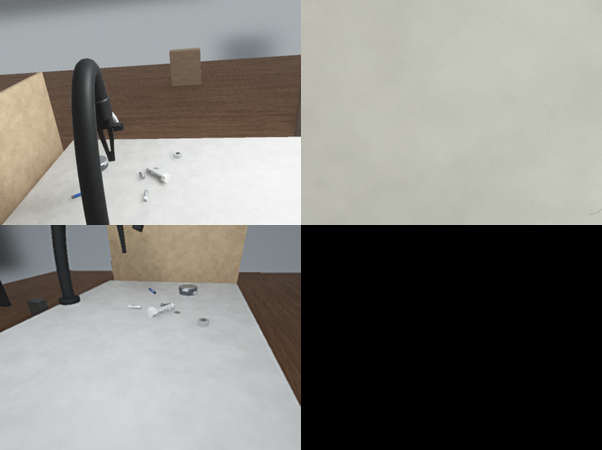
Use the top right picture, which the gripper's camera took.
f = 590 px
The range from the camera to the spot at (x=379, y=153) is 11.5 in.
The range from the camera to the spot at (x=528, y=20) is 10.3 in.
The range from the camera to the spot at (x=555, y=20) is 10.3 in.
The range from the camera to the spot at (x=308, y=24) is 10.6 in.
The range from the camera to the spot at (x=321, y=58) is 10.8 in.
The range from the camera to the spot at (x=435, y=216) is 12.0 in.
